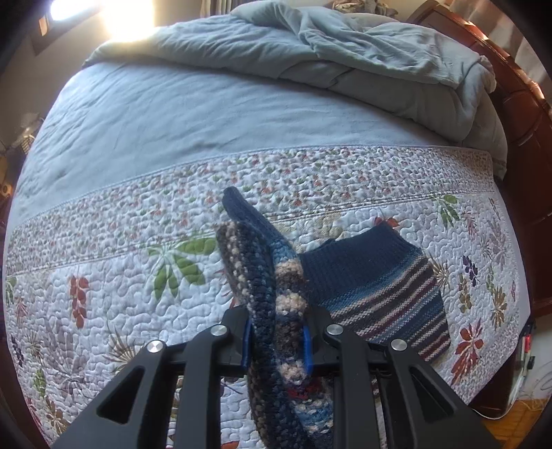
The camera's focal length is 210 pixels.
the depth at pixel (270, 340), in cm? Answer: about 8.8cm
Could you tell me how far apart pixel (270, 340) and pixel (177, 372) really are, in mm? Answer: about 44mm
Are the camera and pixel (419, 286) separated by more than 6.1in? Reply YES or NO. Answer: YES
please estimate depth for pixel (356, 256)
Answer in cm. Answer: about 33.6cm
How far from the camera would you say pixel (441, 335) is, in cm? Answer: about 27.8cm
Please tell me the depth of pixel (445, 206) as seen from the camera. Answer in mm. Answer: about 407mm
